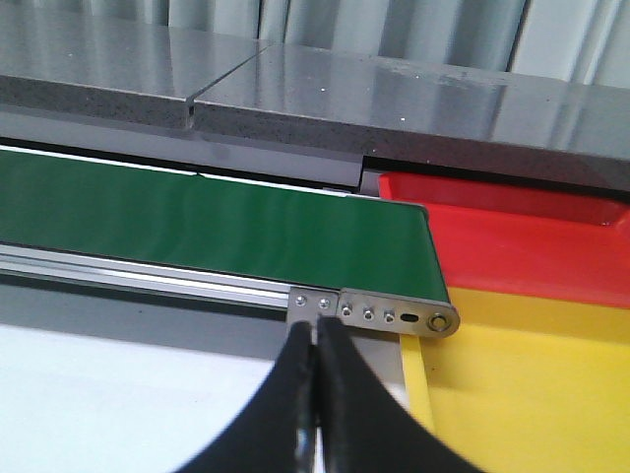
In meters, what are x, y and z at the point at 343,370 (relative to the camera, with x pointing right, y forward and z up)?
(0.006, 0.088, -0.026)

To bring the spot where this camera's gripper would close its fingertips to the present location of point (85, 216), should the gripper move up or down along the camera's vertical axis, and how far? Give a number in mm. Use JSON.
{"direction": "up", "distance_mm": 39}

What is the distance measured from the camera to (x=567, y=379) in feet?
1.20

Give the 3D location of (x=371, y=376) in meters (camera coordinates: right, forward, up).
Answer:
(0.011, 0.086, -0.027)

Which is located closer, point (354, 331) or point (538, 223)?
point (354, 331)

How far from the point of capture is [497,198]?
62.6 cm

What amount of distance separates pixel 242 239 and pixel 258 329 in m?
0.07

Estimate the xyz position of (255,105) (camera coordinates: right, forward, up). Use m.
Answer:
(-0.071, 0.611, 0.150)

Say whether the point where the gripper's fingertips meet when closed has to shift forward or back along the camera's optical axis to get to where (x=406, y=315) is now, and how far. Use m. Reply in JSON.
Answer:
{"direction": "forward", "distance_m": 0.210}

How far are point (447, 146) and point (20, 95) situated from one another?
532mm

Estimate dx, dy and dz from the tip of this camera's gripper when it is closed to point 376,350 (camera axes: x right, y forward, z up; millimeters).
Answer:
(47, 260, -65)

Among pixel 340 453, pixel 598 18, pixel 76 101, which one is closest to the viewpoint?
pixel 340 453

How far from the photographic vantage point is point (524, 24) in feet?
3.75

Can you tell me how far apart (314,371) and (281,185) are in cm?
57.7

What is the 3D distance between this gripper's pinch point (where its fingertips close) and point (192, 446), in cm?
21.1

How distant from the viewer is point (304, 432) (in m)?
0.07

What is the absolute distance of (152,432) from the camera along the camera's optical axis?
0.29 m

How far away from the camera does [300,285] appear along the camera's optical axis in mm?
325

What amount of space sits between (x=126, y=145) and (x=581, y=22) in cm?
104.5

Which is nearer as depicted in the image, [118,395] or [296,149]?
[118,395]

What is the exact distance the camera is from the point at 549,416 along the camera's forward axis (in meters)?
0.33

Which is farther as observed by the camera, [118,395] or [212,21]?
[212,21]

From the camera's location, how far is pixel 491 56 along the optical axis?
1.19 meters

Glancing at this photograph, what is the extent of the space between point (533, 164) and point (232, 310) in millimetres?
415

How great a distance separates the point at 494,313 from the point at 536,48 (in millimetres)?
967

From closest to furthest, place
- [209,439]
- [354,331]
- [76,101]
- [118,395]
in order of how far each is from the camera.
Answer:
[209,439], [118,395], [354,331], [76,101]

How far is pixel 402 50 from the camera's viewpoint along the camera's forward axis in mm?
1218
